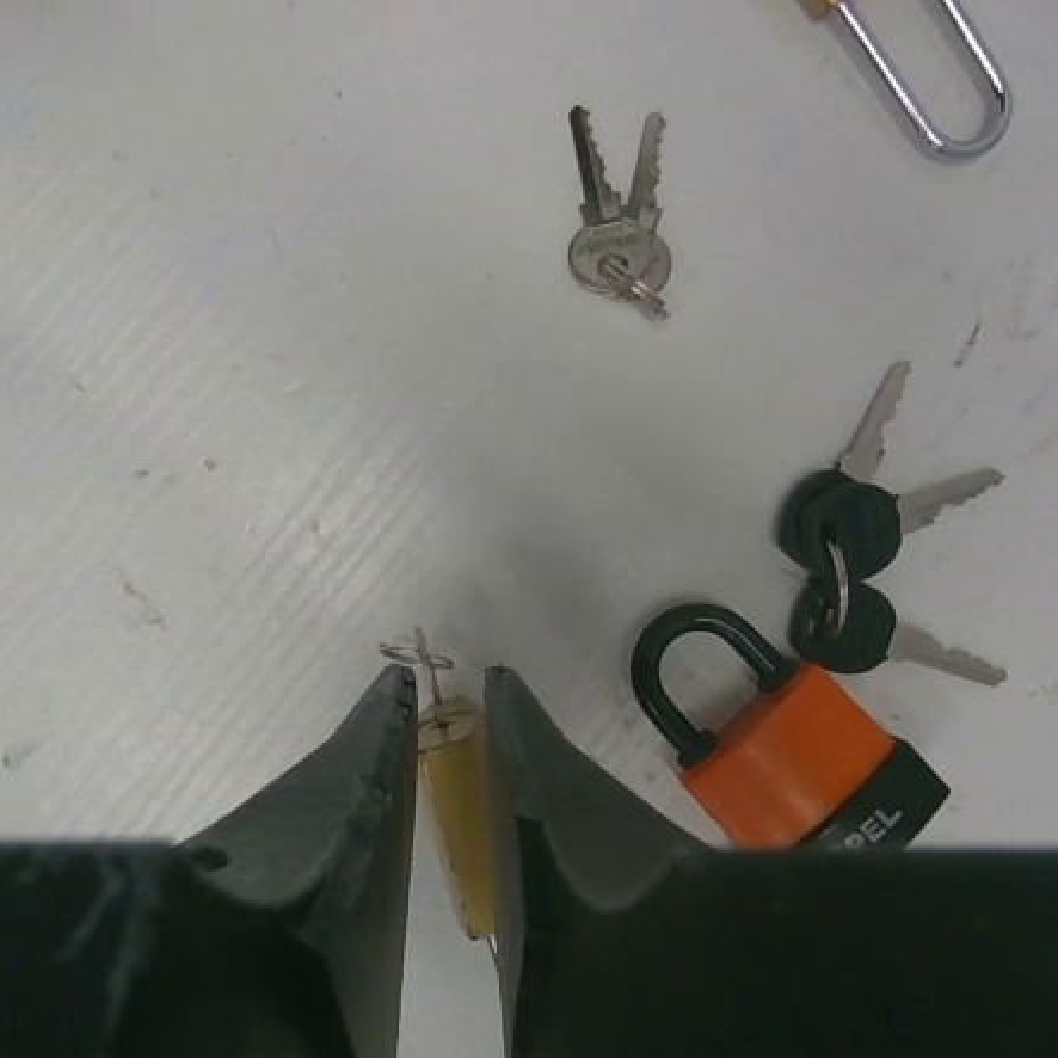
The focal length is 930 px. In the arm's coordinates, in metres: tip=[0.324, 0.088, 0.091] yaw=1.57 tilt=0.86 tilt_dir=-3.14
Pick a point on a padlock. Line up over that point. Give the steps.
Padlock: at (803, 772)
Spot straight below the gripper: (456, 643)
Offset right in the picture ≈ 0.076 m
Offset up in the picture ≈ -0.027 m
Picture right, in the arm's axes = (cos(yaw), sin(yaw)) = (cos(1.57), sin(1.57)) = (0.001, 1.000)
Picture up, in the arm's axes = (-sin(yaw), cos(yaw)) = (-1.000, 0.001)
Move = offset right × picture right + offset up × picture up = 0.076 × (0.001, 1.000) + (-0.027) × (-1.000, 0.001) = (0.027, 0.076) m
Target = tip + move = (0.324, 0.088) + (0.027, 0.076) = (0.351, 0.164) m
Length of the move = √(0.027² + 0.076²) = 0.081 m
Lined up already (within 0.02 m)? 0.081 ≥ 0.02, so no
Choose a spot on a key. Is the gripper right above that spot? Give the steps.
Key: at (617, 254)
Spot straight below the gripper: (456, 643)
Offset right in the picture ≈ 0.038 m
Offset up in the picture ≈ 0.092 m
Picture right, in the arm's axes = (cos(yaw), sin(yaw)) = (cos(1.57), sin(1.57)) = (0.001, 1.000)
Picture up, in the arm's axes = (-sin(yaw), cos(yaw)) = (-1.000, 0.001)
Move = offset right × picture right + offset up × picture up = 0.038 × (0.001, 1.000) + 0.092 × (-1.000, 0.001) = (-0.092, 0.038) m
Target = tip + move = (0.324, 0.088) + (-0.092, 0.038) = (0.232, 0.126) m
Length of the move = √((-0.092)² + 0.038²) = 0.100 m
Lined up (within 0.02 m)? 0.100 ≥ 0.02, so no
